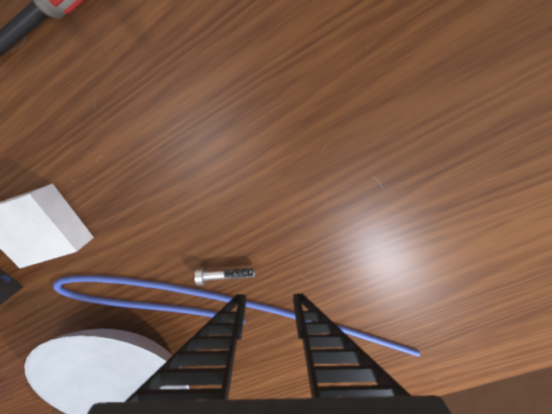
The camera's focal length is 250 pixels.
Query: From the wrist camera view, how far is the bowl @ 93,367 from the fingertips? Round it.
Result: 35 cm.
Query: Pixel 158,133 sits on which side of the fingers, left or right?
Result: Left.
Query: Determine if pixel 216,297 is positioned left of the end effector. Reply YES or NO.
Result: YES.
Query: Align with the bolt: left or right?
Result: Left.
